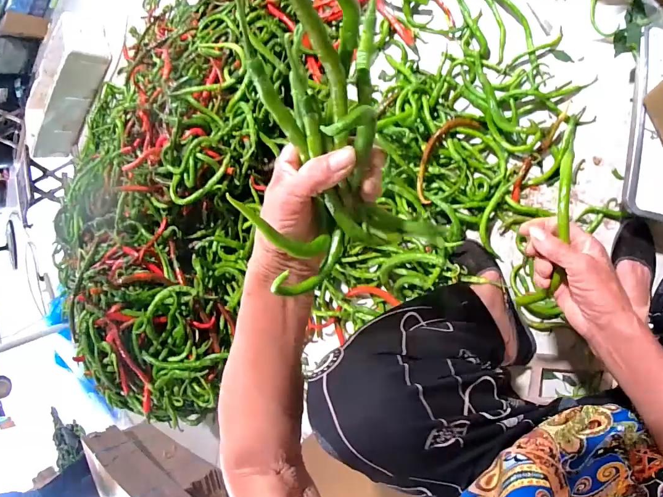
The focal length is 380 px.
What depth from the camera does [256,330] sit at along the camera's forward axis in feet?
1.01

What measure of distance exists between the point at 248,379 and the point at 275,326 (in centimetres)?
5.2

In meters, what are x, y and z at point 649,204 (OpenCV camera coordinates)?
(0.452, -0.066, 0.401)

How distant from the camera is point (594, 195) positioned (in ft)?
1.69

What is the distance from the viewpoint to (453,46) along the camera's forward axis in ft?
1.93

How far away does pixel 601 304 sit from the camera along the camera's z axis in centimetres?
25.9

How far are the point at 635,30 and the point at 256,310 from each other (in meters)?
0.65

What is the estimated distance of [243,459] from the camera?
11.71 inches

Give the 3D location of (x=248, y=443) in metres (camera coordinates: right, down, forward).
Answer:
(-0.082, 0.169, 0.299)

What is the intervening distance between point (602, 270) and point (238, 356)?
0.32m

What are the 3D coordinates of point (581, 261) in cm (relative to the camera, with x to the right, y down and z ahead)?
(21.0, 1.2, 27.0)

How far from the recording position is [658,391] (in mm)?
226

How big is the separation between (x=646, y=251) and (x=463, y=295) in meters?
0.32

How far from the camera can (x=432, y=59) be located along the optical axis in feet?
2.02

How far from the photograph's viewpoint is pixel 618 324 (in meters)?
0.25

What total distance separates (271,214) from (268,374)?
0.429 ft

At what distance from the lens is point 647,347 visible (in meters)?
0.23
